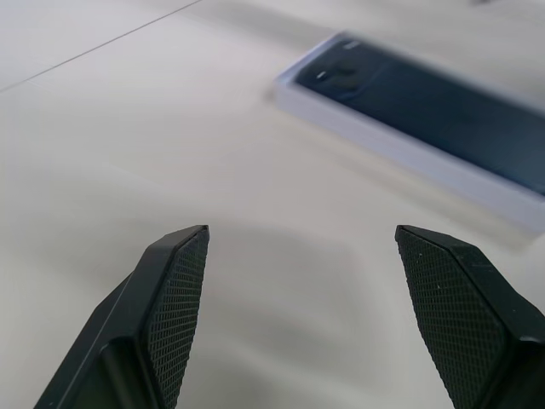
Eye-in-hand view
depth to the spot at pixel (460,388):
6.8 centimeters.
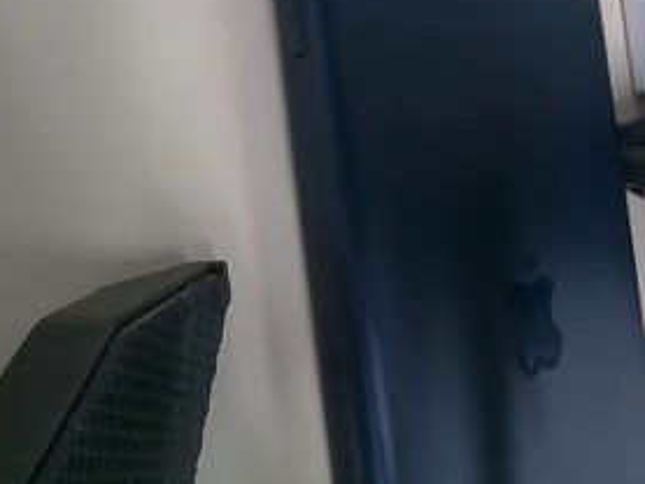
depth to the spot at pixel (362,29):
12.2 centimeters.
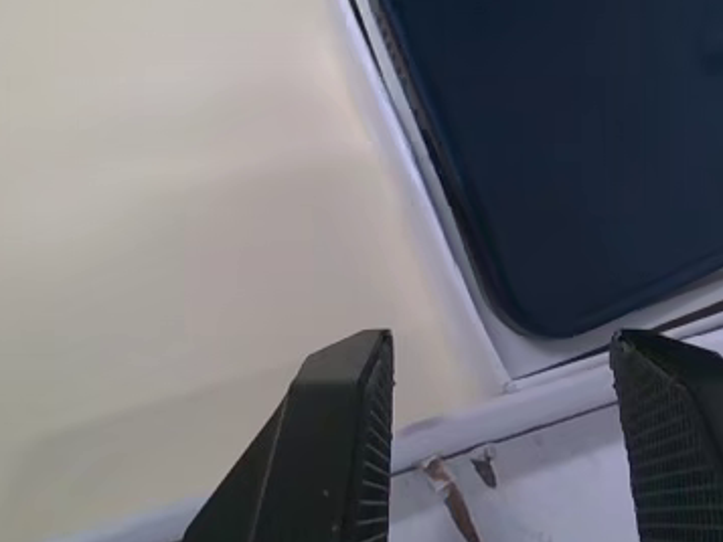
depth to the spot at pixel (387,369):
9.8 centimeters.
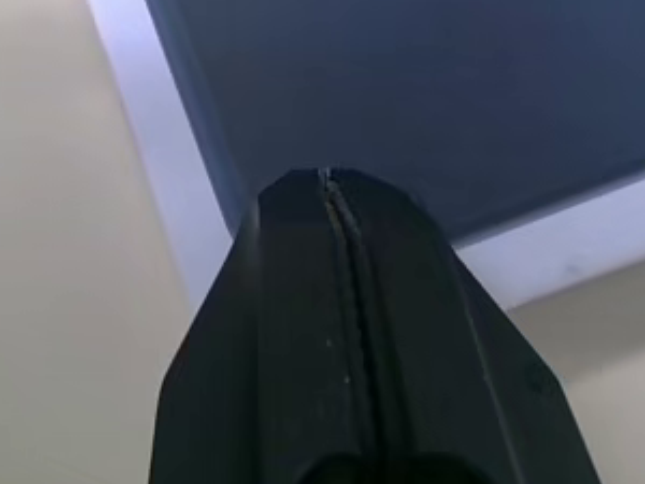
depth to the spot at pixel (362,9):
10.7 centimeters.
